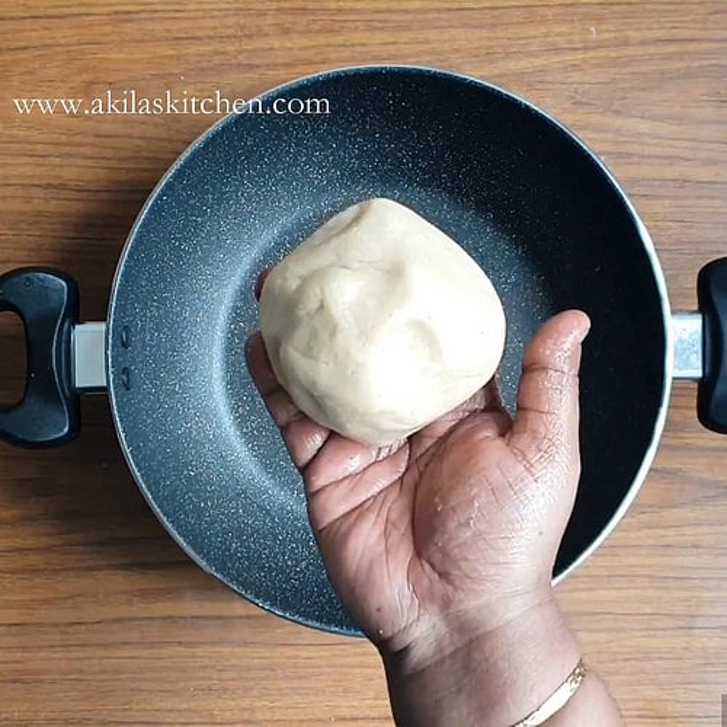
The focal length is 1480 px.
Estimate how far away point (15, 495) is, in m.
0.718
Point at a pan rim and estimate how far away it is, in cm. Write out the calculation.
Position in the image: (450, 77)
Edges: (105, 343), (663, 287)
Span in the image = sqrt((663 - 105)^2 + (343 - 287)^2) = 561 px
Physical span ≈ 25.1 cm
Distance = focal length * physical span / span in the image = 1480 * 25.1 / 561 = 66.2 cm
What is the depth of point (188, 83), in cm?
72.0
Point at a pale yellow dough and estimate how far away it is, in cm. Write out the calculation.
Position in the image: (380, 324)
Edges: (260, 295), (502, 351)
Span in the image = sqrt((502 - 260)^2 + (351 - 295)^2) = 248 px
Physical span ≈ 10.3 cm
Distance = focal length * physical span / span in the image = 1480 * 10.3 / 248 = 61.5 cm
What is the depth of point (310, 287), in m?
0.614
